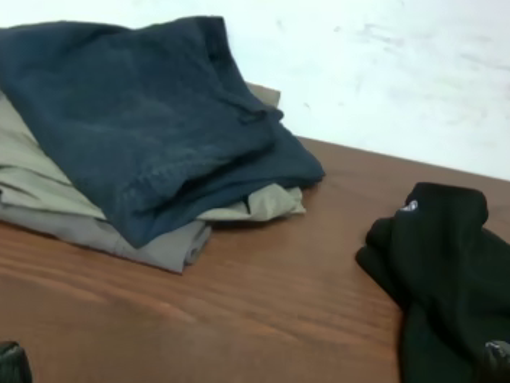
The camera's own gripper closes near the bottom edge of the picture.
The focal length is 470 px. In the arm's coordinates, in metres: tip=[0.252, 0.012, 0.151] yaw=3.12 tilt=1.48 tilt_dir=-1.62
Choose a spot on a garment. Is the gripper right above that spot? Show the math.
Garment: at (483, 289)
Where the gripper would land: below the image
Offset right in the image ≈ 0.193 m
Offset up in the image ≈ 0.191 m
Image right, in the arm's axes = (cos(yaw), sin(yaw)) = (cos(3.12), sin(3.12)) = (-1.000, 0.022)
Image up, in the arm's axes = (-sin(yaw), cos(yaw)) = (-0.022, -1.000)
Move = offset right · image right + offset up · image up = 0.193 · (-1.000, 0.022) + 0.191 · (-0.022, -1.000) = (-0.197, -0.187) m
Target = tip + move = (0.252, 0.012) + (-0.197, -0.187) = (0.055, -0.175) m
Length of the move = √((-0.197)² + (-0.187)²) = 0.272 m
Lined up (within 0.02 m)? 0.272 ≥ 0.02, so no
